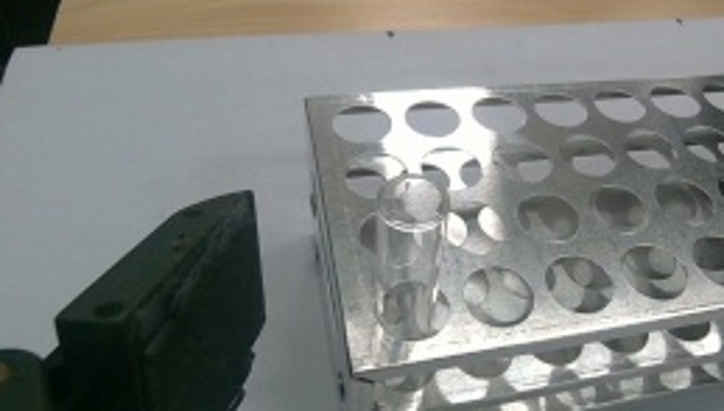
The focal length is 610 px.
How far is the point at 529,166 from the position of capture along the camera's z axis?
18.7cm

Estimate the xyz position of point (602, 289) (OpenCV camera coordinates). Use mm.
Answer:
(66, 23, 158)

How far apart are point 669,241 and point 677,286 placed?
0.049ft

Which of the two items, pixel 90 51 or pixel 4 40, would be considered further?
pixel 4 40

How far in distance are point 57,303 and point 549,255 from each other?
184 millimetres

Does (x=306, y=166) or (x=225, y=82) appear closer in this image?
(x=306, y=166)

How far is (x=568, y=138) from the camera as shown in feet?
0.645

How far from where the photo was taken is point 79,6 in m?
0.415

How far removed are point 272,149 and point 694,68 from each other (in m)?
0.260

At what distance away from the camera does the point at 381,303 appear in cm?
15.5

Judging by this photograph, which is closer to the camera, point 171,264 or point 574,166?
point 171,264

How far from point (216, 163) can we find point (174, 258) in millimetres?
219

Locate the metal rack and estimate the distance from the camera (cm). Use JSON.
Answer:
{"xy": [630, 227], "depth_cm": 17.2}

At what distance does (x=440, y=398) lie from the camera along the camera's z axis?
0.559 feet

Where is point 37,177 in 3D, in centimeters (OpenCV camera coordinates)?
(-14.1, -1.2, 28.6)

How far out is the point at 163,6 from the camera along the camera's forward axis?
0.417m

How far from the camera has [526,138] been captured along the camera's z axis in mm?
196

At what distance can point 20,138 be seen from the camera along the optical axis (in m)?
0.302
